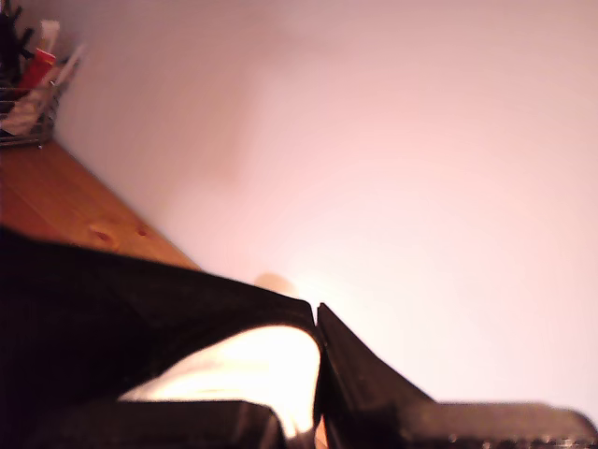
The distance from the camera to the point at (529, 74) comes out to 46.0cm.
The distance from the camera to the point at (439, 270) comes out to 57.7cm.
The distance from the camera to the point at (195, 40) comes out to 63.8cm.
